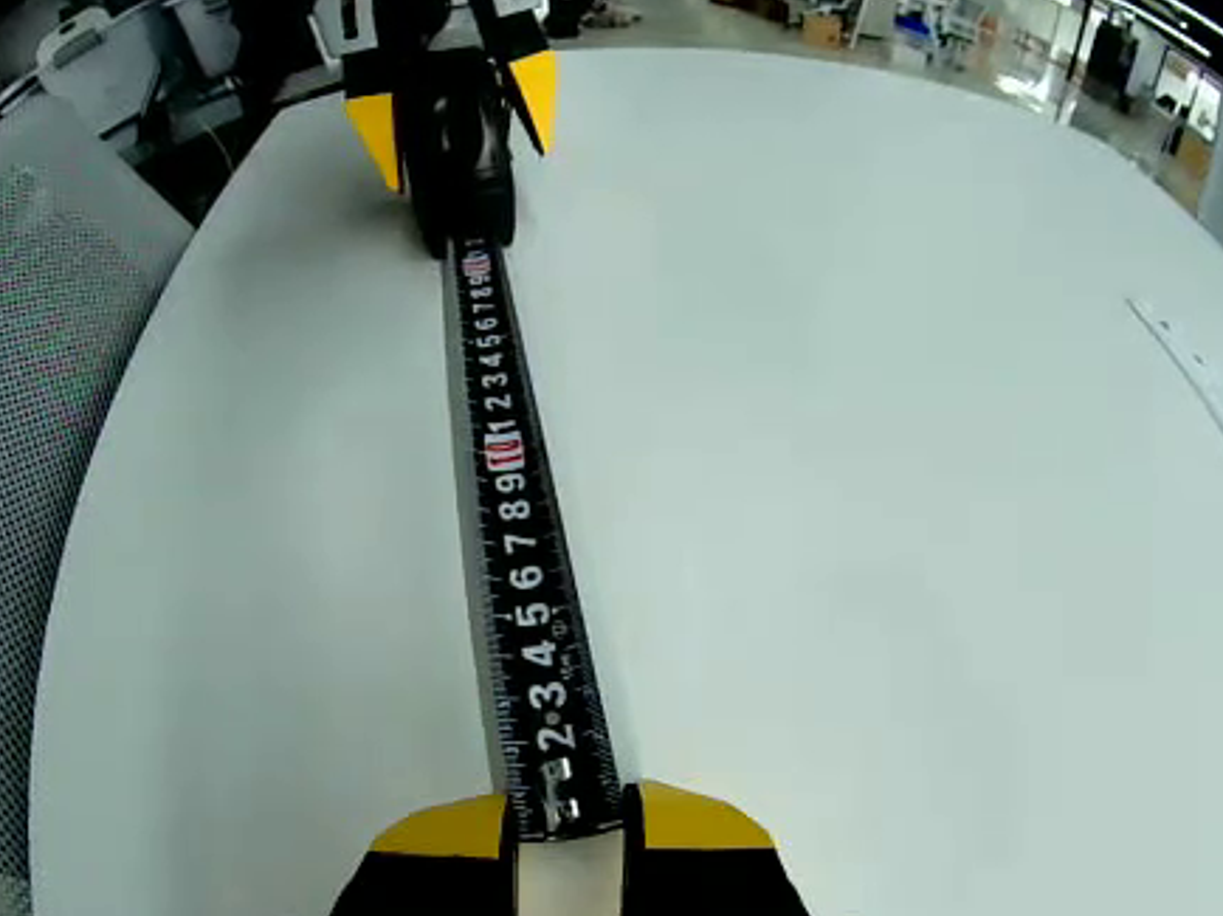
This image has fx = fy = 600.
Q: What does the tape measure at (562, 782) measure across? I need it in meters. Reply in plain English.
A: A grasp on the tape measure at (562, 782) requires a jaw opening of about 0.025 m.
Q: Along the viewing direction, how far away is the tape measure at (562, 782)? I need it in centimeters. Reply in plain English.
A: The tape measure at (562, 782) has a depth from the camera of 11.6 cm.
